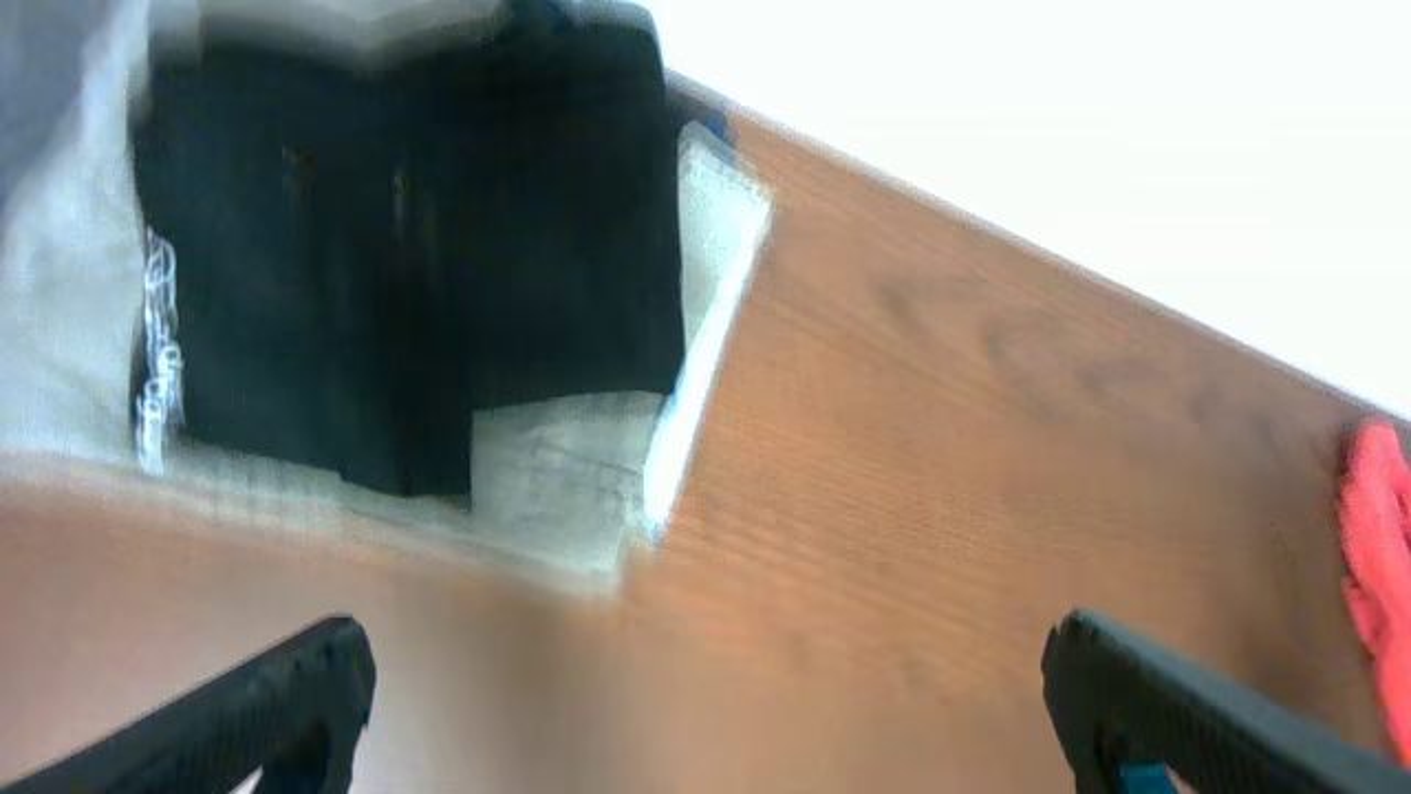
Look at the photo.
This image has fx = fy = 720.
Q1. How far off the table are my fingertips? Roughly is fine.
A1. 297 mm

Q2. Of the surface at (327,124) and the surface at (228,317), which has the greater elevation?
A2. the surface at (327,124)

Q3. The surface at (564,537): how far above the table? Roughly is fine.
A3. 52 mm

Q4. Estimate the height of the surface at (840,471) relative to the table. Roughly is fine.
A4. 0 mm

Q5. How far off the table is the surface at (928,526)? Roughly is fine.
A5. 0 mm

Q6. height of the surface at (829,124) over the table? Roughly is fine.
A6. 32 mm

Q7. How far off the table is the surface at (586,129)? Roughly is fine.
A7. 116 mm

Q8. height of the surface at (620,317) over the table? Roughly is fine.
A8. 93 mm

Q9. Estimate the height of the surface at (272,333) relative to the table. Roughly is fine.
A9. 78 mm

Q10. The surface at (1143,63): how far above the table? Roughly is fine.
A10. 181 mm

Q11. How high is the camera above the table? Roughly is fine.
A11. 389 mm

